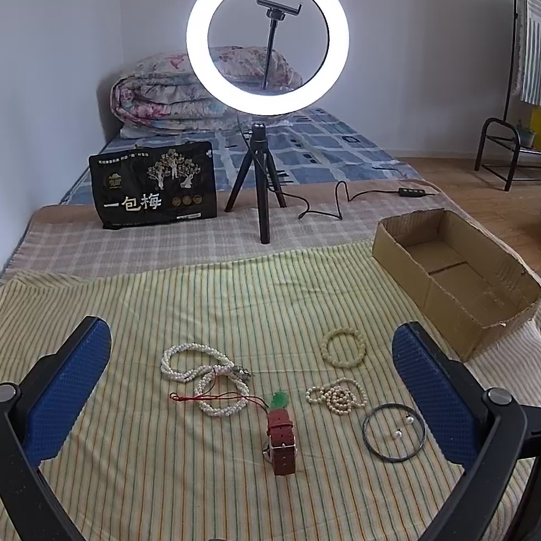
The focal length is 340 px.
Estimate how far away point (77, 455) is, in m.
0.246
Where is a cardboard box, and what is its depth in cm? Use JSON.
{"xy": [469, 286], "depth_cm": 44.9}
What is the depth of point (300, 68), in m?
1.679
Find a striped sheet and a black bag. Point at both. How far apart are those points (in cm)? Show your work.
Striped sheet: pixel (153, 478), depth ≈ 24.0 cm
Black bag: pixel (141, 186), depth ≈ 60.9 cm
Gap in the image plane ≈ 32.5 cm
Depth gap = 60.9 - 24.0 = 36.9 cm
Distance = √(gap in the image plane² + depth gap²) = √(32.5² + 36.9²) = 49.2 cm
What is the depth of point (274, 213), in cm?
66.9
